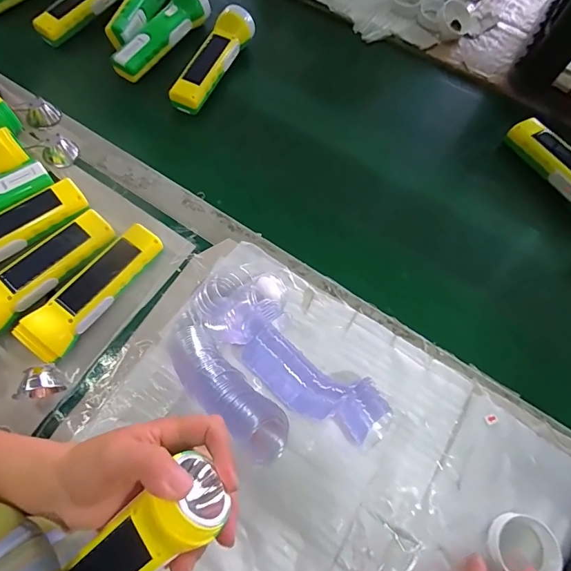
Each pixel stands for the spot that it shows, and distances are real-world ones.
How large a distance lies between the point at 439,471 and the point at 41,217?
1.556 ft

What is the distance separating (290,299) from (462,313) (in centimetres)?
30.8

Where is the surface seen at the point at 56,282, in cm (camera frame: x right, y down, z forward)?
(-23.8, -0.3, 40.1)

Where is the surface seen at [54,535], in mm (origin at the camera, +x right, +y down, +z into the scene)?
(-183, 197, 309)

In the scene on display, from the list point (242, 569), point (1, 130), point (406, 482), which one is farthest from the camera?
point (1, 130)

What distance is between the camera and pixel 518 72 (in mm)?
614

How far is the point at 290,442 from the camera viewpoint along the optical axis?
0.387 m

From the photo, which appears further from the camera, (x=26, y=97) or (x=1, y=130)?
(x=26, y=97)

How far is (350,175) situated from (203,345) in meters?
0.322

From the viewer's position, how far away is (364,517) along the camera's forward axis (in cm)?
37.3

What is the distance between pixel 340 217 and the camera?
0.600 m

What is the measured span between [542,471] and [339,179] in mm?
397

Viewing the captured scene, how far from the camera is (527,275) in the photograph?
57.6 cm

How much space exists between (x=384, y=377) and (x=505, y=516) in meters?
0.150

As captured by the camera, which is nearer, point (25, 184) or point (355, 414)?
point (355, 414)

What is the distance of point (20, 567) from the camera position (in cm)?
22.7

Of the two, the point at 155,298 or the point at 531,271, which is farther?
the point at 531,271

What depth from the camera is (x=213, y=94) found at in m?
0.560

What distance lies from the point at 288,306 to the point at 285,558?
0.227m

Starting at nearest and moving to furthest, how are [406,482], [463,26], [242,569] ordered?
[242,569] < [406,482] < [463,26]

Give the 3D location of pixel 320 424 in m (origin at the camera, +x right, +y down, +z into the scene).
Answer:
(0.031, 0.133, 0.396)

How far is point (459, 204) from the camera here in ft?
1.941

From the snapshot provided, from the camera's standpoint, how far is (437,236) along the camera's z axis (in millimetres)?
606
